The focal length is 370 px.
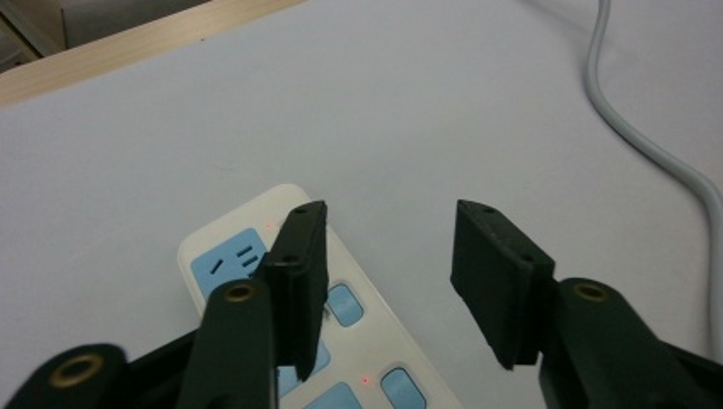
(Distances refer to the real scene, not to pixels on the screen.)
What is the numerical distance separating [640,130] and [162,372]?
0.29 meters

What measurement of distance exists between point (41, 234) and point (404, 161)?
226 mm

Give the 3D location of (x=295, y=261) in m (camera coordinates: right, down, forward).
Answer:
(-0.014, 0.012, 0.076)

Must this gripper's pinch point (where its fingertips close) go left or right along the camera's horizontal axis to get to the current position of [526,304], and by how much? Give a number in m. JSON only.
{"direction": "right", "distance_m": 0.023}

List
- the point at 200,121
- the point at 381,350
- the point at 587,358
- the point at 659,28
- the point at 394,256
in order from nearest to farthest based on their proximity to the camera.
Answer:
the point at 587,358, the point at 381,350, the point at 394,256, the point at 200,121, the point at 659,28

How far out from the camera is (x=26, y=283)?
0.21 meters

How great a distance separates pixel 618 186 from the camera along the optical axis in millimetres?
215

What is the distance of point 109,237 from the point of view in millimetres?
218

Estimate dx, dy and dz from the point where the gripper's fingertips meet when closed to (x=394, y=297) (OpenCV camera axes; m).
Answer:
(0.007, 0.040, 0.076)

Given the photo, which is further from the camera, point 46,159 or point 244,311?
point 46,159

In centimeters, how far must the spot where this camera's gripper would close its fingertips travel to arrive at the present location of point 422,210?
10.5

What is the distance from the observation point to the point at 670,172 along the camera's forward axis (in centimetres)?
21.7

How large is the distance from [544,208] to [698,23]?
22.7cm

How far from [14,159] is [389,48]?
0.28 m

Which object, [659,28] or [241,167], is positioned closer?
[241,167]

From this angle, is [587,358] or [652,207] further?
[652,207]

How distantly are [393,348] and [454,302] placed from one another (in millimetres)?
51

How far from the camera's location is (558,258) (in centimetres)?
19.5

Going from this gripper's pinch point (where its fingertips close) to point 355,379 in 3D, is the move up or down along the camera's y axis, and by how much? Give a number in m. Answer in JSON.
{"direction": "down", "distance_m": 0.061}

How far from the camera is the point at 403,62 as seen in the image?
28.5 cm

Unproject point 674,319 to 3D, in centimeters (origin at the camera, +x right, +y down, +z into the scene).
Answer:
(14.9, 5.5, 17.5)

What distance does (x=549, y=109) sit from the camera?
0.25 meters

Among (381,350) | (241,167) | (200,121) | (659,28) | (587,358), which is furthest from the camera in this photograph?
(659,28)

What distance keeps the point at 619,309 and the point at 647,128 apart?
23.2 cm

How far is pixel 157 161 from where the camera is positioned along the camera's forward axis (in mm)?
247

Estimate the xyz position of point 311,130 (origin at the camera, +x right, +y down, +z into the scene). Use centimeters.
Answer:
(-3.5, -5.1, 25.3)

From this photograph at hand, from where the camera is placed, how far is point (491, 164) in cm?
22.9
